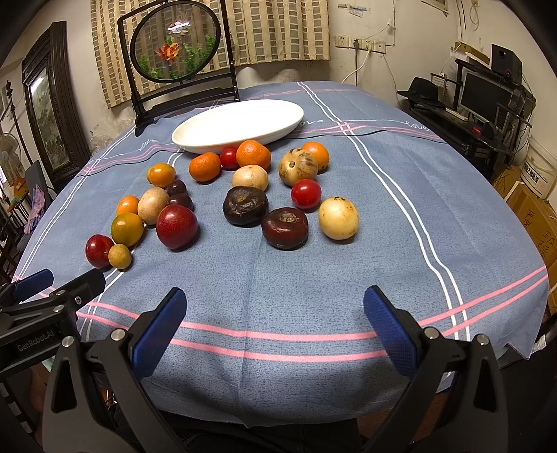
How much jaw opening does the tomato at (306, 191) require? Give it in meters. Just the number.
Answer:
0.030
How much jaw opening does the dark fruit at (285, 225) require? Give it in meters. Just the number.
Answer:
0.039
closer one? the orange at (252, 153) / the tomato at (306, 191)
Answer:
tomato
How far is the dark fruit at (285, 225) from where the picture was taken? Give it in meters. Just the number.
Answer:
0.179
